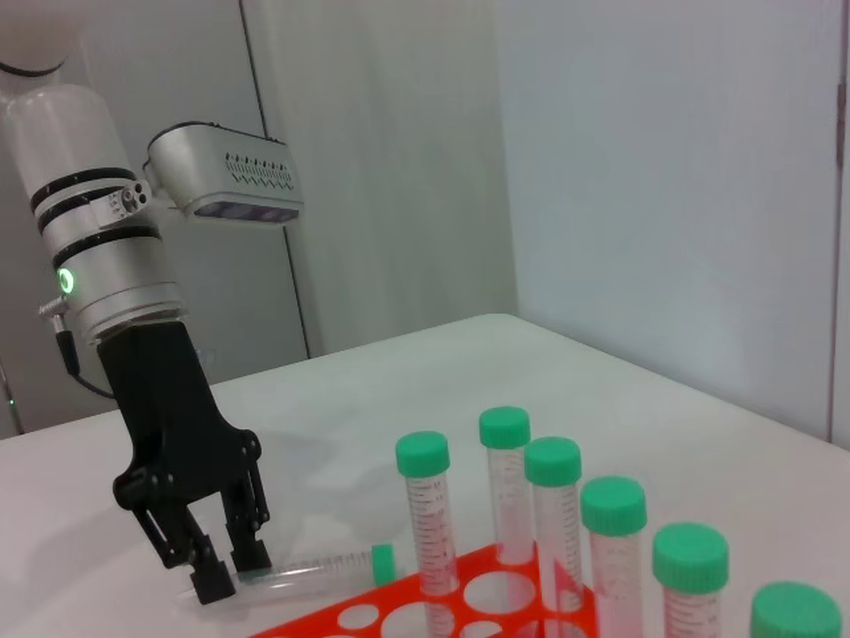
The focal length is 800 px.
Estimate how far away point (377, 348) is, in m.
0.81
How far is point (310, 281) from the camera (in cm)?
203.2
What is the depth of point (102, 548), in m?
0.51
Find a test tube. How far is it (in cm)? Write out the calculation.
Position in the image: (688, 550)
Opposite edges: (658, 580), (727, 580)
Apparent size = 727 - 658 = 69 px
Physical size ≈ 1.9 cm
Depth = focal length * physical size / apparent size = 800 * 1.9 / 69 = 22.0 cm
